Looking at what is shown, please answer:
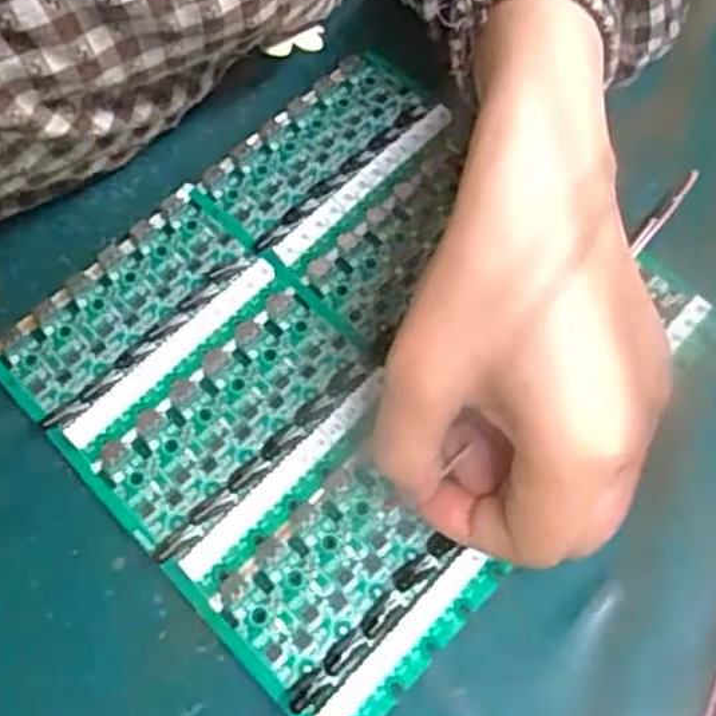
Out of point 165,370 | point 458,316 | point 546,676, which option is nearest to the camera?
point 458,316

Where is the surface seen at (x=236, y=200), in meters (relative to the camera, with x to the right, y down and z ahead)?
(-0.050, -0.065, 0.344)

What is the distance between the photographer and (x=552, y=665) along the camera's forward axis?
0.282 metres

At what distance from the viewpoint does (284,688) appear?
28.0cm

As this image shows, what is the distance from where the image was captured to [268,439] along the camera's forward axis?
306 mm

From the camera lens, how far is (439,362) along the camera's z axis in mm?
243

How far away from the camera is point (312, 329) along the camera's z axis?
1.058 feet

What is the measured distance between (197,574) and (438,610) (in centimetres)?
7.9

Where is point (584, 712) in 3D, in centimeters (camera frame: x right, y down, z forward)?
(6.8, 10.6, 27.8)

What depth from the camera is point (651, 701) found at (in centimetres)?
27.8

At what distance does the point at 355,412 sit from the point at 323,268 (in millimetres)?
60

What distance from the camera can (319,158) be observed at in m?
0.350

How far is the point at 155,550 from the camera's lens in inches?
11.53

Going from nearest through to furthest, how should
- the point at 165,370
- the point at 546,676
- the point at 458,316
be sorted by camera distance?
the point at 458,316
the point at 546,676
the point at 165,370

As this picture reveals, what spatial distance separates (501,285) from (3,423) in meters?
0.193

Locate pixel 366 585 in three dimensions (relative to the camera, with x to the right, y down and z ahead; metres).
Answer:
(0.002, 0.073, 0.291)

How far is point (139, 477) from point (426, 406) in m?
0.113

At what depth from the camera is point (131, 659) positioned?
28.8 centimetres

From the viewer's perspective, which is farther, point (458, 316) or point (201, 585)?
point (201, 585)

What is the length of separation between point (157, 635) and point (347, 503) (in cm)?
7.5

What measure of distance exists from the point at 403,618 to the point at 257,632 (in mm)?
47

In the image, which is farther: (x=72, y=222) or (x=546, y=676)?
(x=72, y=222)

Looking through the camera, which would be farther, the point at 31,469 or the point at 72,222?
the point at 72,222
